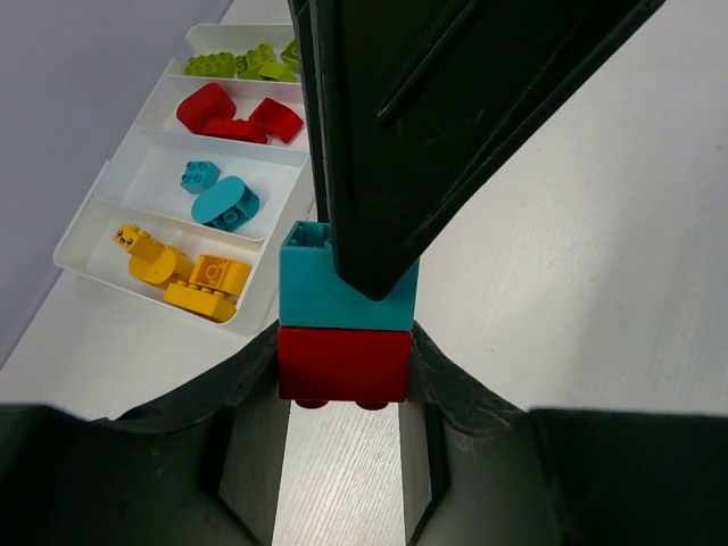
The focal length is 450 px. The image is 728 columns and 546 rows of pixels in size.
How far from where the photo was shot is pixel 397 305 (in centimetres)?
10.7

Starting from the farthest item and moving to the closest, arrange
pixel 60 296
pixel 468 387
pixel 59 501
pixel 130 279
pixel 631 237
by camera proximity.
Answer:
1. pixel 60 296
2. pixel 130 279
3. pixel 631 237
4. pixel 468 387
5. pixel 59 501

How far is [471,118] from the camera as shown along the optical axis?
0.08 metres

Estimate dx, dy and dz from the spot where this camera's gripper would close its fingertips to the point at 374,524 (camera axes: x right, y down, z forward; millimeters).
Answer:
(17, 163, 175)

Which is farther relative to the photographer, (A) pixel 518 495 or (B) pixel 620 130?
(B) pixel 620 130

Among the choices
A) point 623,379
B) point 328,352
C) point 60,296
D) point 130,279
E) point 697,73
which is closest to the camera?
point 328,352

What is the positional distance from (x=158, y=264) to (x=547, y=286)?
1.180ft

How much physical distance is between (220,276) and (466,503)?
1.315ft

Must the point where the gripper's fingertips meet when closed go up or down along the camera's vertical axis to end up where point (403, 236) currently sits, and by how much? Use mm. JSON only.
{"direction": "up", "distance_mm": 26}

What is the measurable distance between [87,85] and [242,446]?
58.4 centimetres

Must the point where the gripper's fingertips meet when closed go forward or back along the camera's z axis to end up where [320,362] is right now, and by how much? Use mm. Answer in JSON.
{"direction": "back", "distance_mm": 37}

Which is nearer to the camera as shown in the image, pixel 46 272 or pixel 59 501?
pixel 59 501

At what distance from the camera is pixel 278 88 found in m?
0.49

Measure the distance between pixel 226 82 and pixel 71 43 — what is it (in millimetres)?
172

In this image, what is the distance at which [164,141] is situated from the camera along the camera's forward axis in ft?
1.76

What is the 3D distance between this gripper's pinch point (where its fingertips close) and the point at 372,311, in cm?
4.3

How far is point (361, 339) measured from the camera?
11.0 centimetres

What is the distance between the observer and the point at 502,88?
0.260 feet

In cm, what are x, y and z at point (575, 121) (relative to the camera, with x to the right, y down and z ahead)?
(18.8, -13.9, 38.4)

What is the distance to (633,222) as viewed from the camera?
1.111ft

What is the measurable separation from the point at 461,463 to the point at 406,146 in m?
0.06

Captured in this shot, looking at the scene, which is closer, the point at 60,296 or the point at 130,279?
the point at 130,279

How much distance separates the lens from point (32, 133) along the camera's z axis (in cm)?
48.4

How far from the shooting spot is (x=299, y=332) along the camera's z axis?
0.11 m

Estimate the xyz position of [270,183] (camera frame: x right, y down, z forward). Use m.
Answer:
(-0.095, -0.102, 0.471)

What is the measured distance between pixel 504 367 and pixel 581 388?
5.4 cm

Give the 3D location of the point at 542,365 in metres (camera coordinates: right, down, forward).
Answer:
(0.134, 0.063, 0.325)
